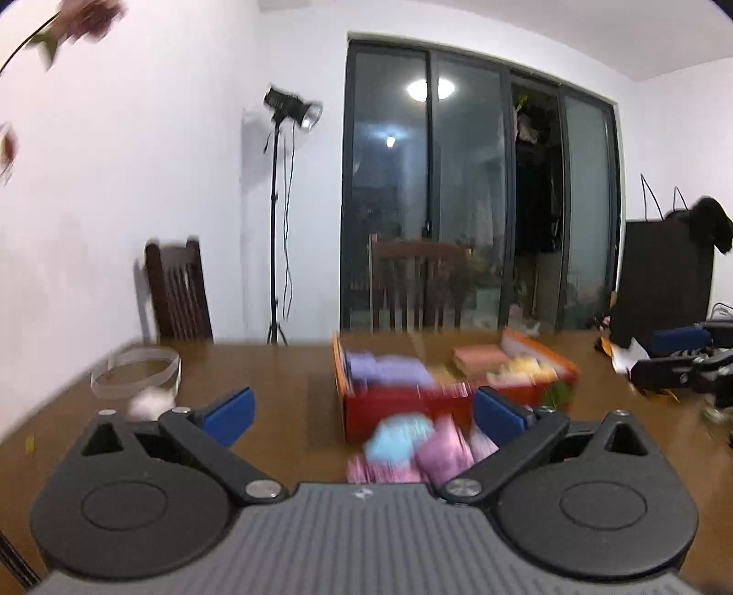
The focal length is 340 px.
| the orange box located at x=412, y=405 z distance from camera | 0.38 meters. |
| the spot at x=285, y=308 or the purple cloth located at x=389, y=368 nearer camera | The purple cloth located at x=389, y=368. |
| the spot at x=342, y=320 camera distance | 2.22 meters. |
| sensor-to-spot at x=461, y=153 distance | 2.12 meters. |
